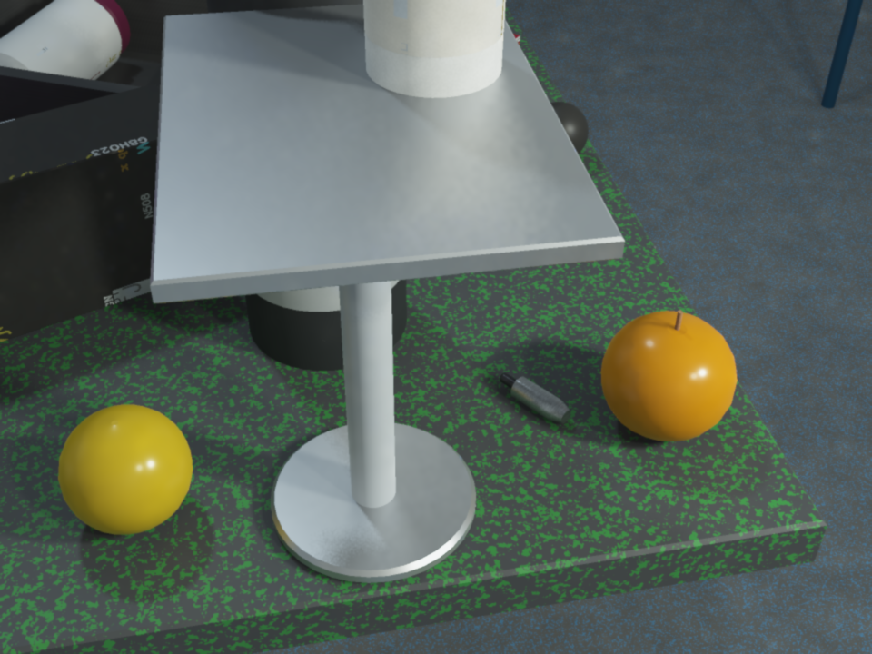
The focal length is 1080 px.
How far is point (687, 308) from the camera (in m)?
0.61
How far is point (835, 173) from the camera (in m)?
2.05
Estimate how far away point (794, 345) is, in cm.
165.6
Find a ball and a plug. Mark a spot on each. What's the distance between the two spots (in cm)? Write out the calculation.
Ball: at (124, 470), depth: about 44.7 cm
Plug: at (537, 398), depth: about 53.8 cm
Offset in the image plane: about 18.1 cm
Depth offset = 53.8 - 44.7 = 9.1 cm
Distance = sqrt(offset in the image plane^2 + depth offset^2) = sqrt(18.1^2 + 9.1^2) = 20.3 cm
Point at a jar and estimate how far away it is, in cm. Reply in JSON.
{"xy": [68, 39], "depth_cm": 75.6}
